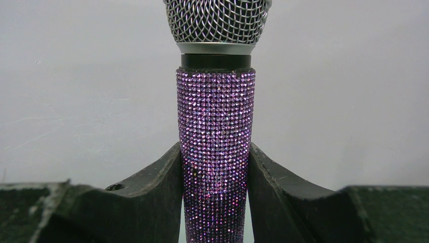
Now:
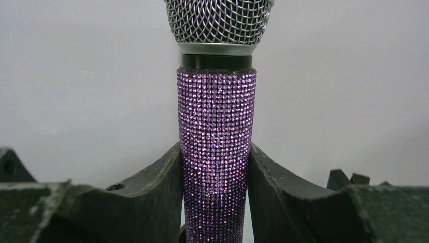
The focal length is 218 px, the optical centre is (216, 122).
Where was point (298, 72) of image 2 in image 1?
[320, 94]
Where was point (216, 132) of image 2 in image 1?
moved
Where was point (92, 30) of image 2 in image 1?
[129, 63]
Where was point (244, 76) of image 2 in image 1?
moved
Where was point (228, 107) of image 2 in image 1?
moved
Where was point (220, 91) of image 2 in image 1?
moved
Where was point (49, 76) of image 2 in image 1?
[95, 106]
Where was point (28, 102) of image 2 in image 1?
[80, 129]
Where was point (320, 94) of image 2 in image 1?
[344, 117]
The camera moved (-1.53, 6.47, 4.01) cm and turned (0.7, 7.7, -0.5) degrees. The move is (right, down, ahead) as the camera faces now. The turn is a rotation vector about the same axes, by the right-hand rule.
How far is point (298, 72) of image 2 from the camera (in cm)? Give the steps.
Match in image 1: (320, 94)
Lens distortion: small
With the camera's turn undone = (320, 94) rotated by (-0.7, -7.7, 0.5) degrees = (286, 99)
Parallax in y = 99 − 72 = 27 px
Pixels from centre = 99 − 122 = -23 px
Depth = (focal length × move down − pixels from centre × move ahead) / parallax = (218 × 6.47 − (-23) × 4.01) / 27 = (1410.46 − (-92.23)) / 27 = 1502.69 / 27 = 55.7 cm
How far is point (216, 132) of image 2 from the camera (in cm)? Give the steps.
Match in image 1: it moved, so can't triangulate
Estimated depth ≈ 10.3 cm
